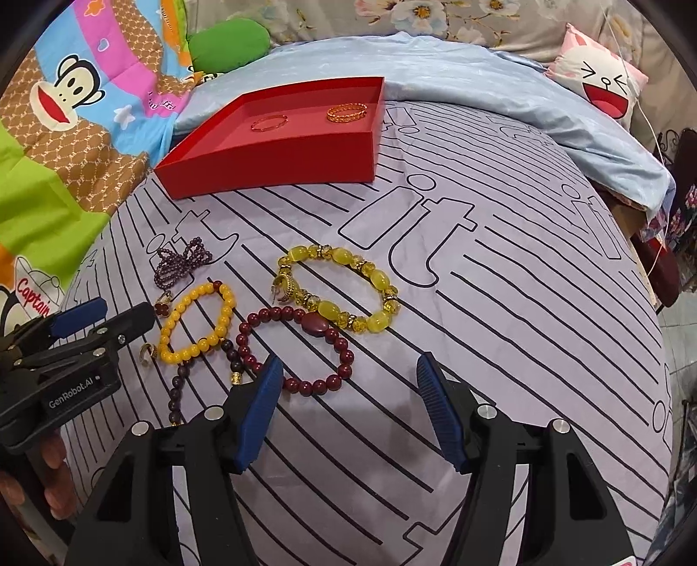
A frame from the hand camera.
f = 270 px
I want the one farther from the camera, the spot at pixel (518, 98) or the spot at pixel (483, 139). Tell me briefly. The more distant is the spot at pixel (518, 98).
Between the spot at pixel (170, 215) and the spot at pixel (199, 287), what's closest to the camera? Tell me briefly. the spot at pixel (199, 287)
Which one's further back, the spot at pixel (260, 168) or the spot at pixel (346, 411)? Tell me briefly. My answer is the spot at pixel (260, 168).
Less than 70 millimeters from the camera: is that where the spot at pixel (384, 270) is? No
